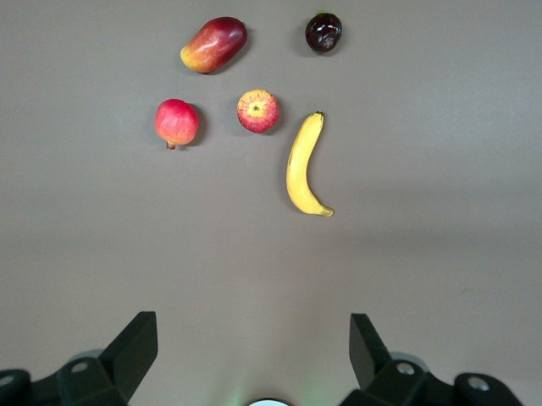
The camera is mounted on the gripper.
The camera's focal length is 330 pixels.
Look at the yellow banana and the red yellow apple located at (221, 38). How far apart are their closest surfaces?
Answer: about 16.2 cm
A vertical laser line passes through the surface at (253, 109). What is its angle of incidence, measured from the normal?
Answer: about 3°
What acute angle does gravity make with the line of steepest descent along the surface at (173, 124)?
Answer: about 87°
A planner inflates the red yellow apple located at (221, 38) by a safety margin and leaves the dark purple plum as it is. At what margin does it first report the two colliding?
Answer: about 9.9 cm
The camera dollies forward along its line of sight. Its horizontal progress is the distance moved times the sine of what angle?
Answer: about 11°
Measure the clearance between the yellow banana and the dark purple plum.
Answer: about 9.5 cm
